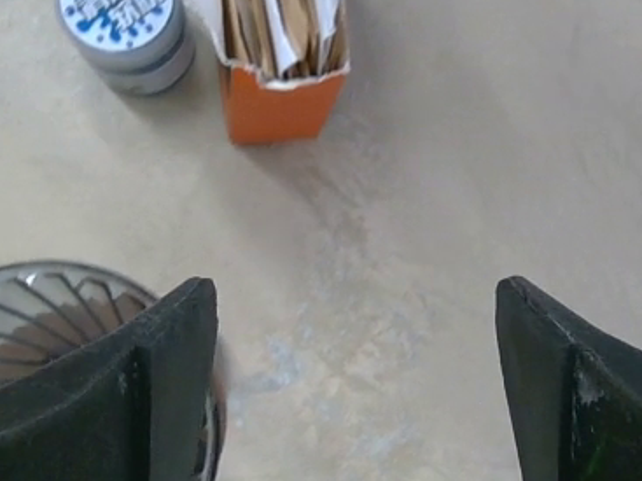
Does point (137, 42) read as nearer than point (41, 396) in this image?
No

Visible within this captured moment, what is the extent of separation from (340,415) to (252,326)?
0.076 m

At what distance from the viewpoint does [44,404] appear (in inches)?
3.27

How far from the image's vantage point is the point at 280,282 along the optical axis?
42.5 centimetres

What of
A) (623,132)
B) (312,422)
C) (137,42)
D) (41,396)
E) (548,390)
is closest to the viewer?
(41,396)

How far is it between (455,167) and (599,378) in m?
0.360

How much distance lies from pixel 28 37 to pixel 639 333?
0.429 metres

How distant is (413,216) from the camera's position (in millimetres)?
433

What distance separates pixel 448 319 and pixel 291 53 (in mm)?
208

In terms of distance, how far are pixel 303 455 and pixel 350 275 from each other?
0.112 metres

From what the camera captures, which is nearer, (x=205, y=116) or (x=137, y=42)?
(x=137, y=42)

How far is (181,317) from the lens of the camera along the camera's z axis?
0.122 metres

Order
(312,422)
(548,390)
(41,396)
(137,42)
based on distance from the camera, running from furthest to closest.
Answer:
1. (312,422)
2. (137,42)
3. (548,390)
4. (41,396)

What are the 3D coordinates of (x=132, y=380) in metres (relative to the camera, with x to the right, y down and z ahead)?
(-0.026, 0.019, 0.097)

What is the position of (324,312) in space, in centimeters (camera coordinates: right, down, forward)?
(0.3, 4.4, 42.5)

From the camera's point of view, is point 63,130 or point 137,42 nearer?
point 137,42

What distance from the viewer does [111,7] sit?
362 millimetres

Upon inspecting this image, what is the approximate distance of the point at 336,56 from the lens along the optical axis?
30.6cm

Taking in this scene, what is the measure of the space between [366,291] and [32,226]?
8.05 inches

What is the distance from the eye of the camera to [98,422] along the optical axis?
0.086 meters

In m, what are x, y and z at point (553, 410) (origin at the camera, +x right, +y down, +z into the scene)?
(0.036, 0.026, 0.104)

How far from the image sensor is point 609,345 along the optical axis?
0.101 meters

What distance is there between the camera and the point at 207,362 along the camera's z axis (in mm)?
142
